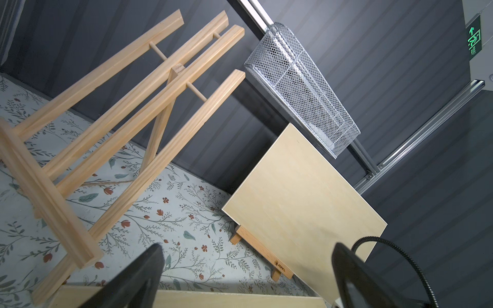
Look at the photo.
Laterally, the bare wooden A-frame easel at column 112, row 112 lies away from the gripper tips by 177 millimetres to the left.
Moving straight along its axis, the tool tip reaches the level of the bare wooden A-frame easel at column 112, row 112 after 164 millimetres.
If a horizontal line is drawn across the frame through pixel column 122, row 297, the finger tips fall above it.
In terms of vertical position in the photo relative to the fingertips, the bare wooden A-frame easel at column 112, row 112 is further up.
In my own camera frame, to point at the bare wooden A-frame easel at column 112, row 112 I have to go up.
